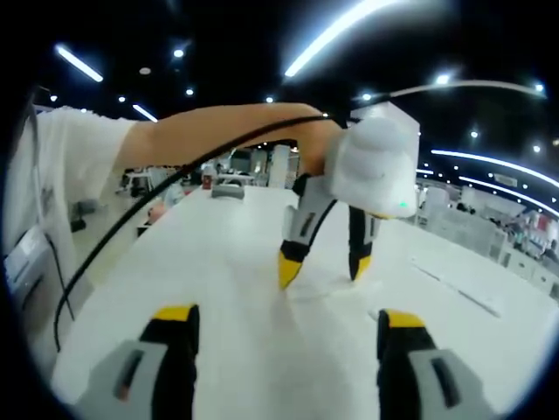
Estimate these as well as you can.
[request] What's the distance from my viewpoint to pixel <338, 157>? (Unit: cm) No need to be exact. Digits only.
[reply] 13
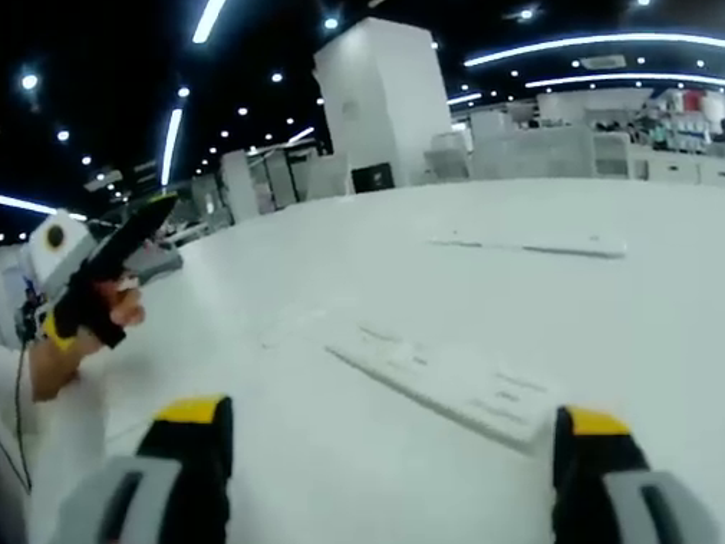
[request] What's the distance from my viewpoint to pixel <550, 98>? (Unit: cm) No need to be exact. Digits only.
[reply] 421
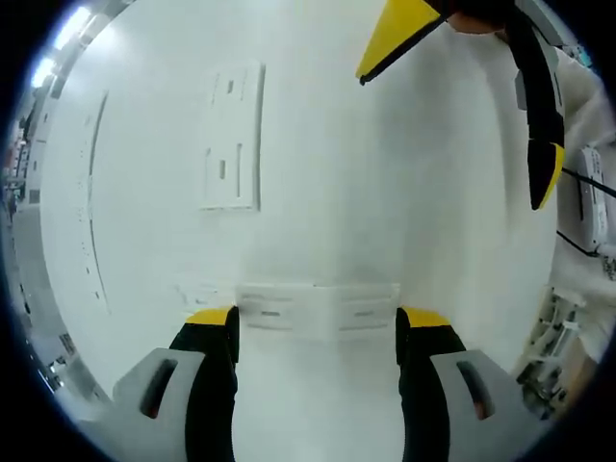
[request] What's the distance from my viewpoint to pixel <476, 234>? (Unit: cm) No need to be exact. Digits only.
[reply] 12
